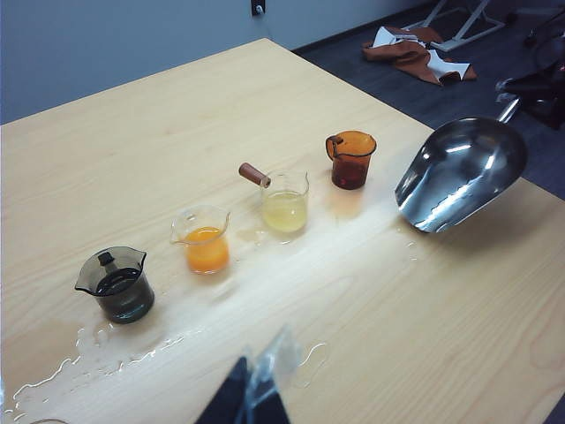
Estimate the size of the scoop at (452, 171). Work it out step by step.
True span ≈ 17.0 cm
Endpoints: (399, 209), (514, 130)
Apparent span = √((514 - 399)² + (209 - 130)²) = 140 px
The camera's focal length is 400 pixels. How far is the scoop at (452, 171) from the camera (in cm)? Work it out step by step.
Depth = focal length × true span / apparent span = 400 × 17.0 / 140 = 48.6 cm
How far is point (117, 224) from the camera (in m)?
0.513
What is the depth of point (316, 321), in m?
0.421
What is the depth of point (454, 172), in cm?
50.1
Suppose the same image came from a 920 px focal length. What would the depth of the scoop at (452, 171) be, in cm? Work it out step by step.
Depth = focal length × true span / apparent span = 920 × 17.0 / 140 = 111.7 cm
